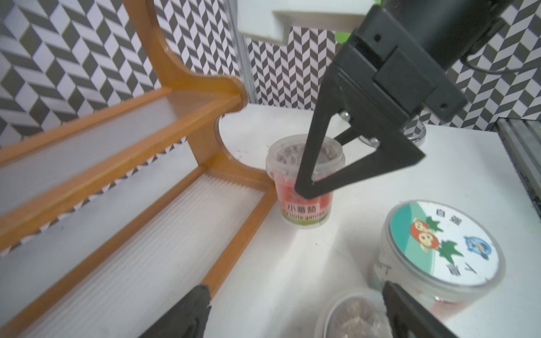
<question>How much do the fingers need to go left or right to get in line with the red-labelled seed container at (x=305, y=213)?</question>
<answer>2.1cm to the right</answer>
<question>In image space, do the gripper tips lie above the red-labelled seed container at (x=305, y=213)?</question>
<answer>no</answer>
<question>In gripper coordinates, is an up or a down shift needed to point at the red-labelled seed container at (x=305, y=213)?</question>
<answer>down</answer>
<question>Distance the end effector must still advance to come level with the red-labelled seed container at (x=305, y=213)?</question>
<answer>8.4cm</answer>
